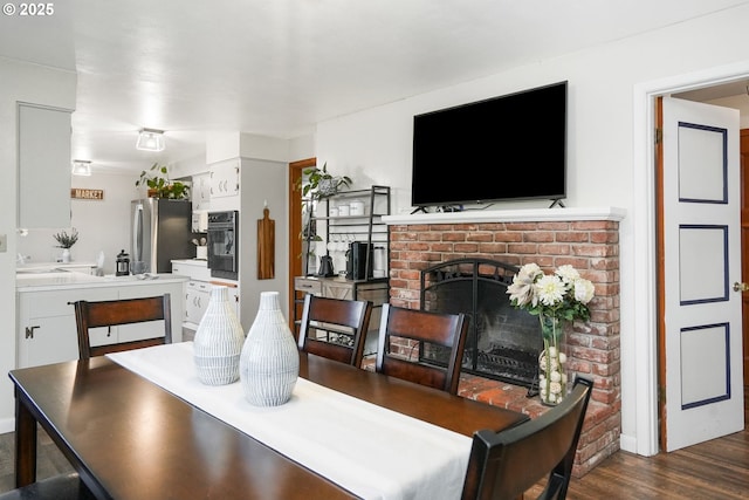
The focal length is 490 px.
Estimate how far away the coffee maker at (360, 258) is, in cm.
427.3
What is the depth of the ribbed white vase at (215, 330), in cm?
157.1
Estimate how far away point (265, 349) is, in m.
1.367
